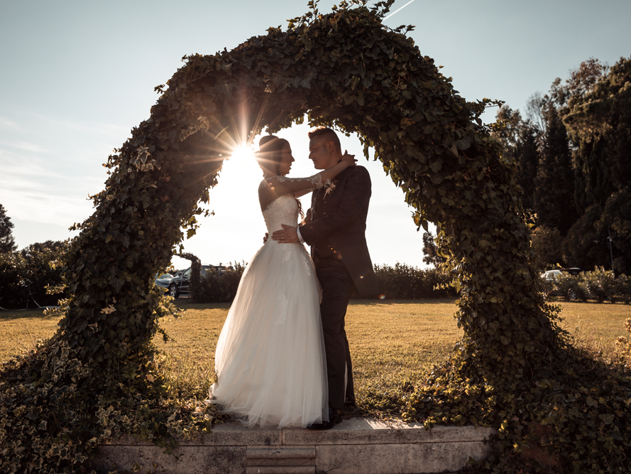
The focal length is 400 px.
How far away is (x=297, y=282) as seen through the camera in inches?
140

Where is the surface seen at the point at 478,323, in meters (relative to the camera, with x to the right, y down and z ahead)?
(1.50, 0.80, 3.66)

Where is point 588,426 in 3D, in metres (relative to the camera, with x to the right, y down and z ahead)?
(2.04, 1.42, 2.95)

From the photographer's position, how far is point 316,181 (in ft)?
12.5

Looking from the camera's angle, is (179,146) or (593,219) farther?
(593,219)

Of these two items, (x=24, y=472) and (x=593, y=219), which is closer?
(x=24, y=472)

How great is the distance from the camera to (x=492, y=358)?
11.7ft

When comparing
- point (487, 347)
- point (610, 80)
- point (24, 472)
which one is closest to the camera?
point (24, 472)

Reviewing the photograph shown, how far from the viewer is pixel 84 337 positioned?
3.36 meters

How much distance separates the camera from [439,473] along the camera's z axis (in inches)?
127

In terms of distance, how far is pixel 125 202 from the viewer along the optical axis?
349cm

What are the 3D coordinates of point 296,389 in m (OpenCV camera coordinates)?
(-0.16, 1.25, 3.29)

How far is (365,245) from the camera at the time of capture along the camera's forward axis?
374 centimetres

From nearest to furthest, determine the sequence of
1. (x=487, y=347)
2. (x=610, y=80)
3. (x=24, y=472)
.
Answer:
(x=24, y=472)
(x=487, y=347)
(x=610, y=80)

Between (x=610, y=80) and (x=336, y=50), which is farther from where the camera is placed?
(x=610, y=80)

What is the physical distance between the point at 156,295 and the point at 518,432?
321cm

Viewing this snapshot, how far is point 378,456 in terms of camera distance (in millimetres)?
3205

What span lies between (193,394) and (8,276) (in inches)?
580

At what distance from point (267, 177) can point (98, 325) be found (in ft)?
6.50

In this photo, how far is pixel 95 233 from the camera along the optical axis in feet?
11.3

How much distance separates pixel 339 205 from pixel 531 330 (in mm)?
2046

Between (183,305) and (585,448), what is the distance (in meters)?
14.4

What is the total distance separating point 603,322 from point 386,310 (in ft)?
18.7
